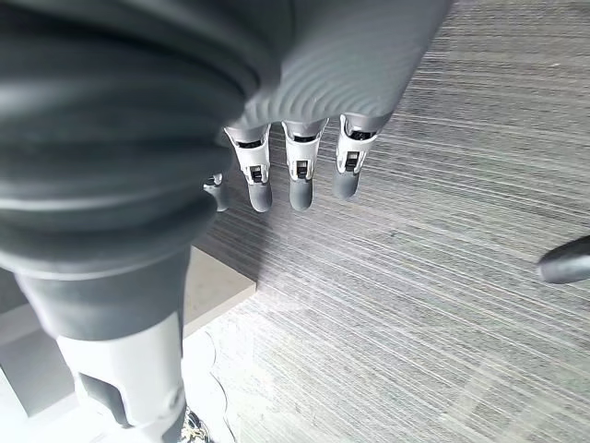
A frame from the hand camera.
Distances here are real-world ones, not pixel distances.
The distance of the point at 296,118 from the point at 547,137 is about sixty-two centimetres.
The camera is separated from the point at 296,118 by ten centimetres.
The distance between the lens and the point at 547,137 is fifty centimetres.
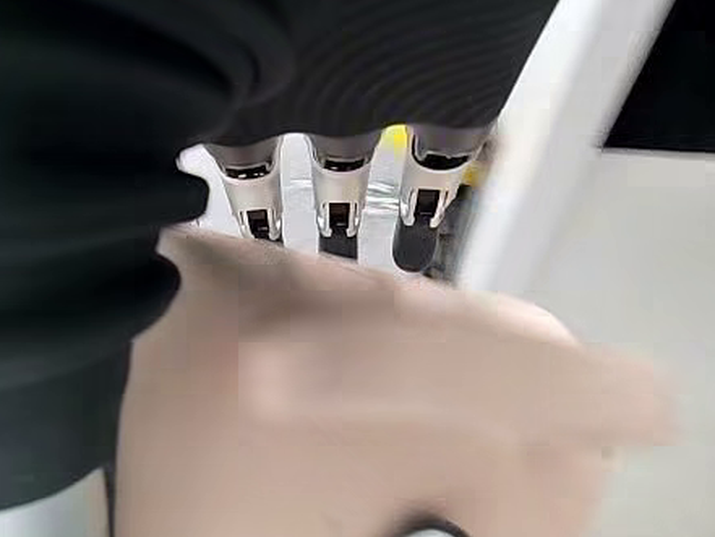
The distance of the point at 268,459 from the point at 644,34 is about forty centimetres.
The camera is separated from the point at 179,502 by ten centimetres.
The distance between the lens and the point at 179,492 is ten centimetres.
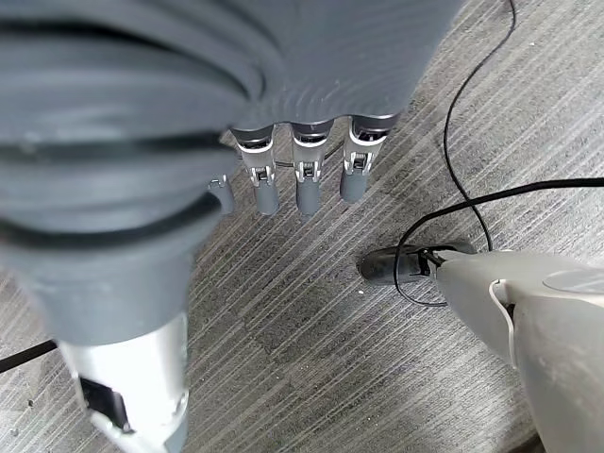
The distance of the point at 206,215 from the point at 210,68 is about three centimetres.
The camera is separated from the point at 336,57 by seven centimetres.
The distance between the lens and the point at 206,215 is six centimetres.
